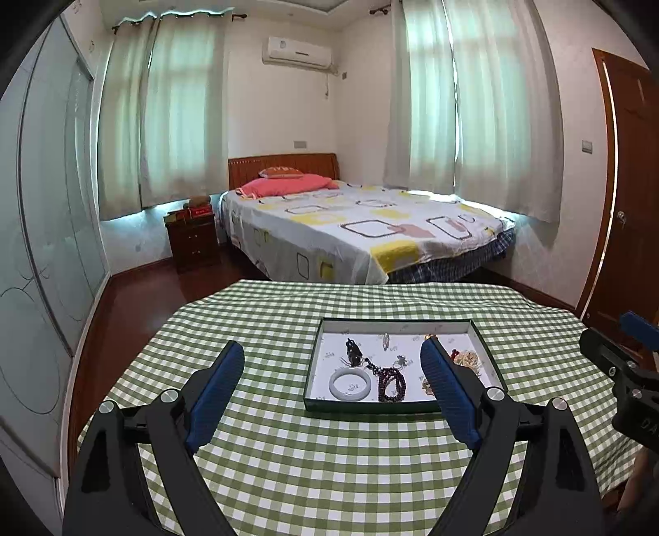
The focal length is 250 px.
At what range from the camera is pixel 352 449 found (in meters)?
0.288

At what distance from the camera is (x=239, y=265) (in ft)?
7.075

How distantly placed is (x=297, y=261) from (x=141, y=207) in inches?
71.15

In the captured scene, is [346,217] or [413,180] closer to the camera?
[346,217]

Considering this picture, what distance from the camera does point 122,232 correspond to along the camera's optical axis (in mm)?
1797

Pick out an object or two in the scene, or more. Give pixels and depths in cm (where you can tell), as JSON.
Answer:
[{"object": "wooden nightstand", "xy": [193, 241], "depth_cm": 198.3}, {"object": "dark green tray", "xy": [363, 405], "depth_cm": 32.9}, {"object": "white jade bangle", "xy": [350, 384]}, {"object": "bed", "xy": [350, 222], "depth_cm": 110.8}, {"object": "black pendant", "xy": [354, 351], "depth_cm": 47.4}, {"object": "green checked table", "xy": [329, 473], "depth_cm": 25.4}]

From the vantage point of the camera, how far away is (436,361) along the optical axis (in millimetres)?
98

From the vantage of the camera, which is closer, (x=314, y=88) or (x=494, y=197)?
(x=494, y=197)

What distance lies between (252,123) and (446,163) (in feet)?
6.554

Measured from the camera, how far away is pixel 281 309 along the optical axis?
2.018ft

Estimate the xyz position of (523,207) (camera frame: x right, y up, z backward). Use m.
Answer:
(1.359, 0.491, -1.377)

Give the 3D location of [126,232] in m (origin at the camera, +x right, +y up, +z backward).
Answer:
(-2.013, 0.426, -1.827)

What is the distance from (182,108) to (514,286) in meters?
3.320

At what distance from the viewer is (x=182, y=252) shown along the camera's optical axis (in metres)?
1.957

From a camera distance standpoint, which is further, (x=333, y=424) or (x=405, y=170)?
(x=405, y=170)

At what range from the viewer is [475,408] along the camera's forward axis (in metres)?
0.068

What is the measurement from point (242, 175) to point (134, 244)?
52.25 inches

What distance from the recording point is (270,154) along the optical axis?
251.7cm
